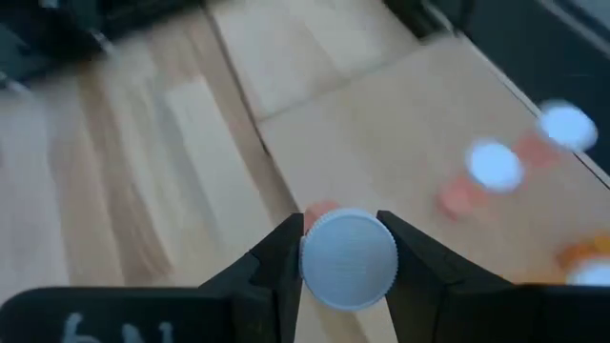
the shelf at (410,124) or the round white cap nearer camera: the round white cap
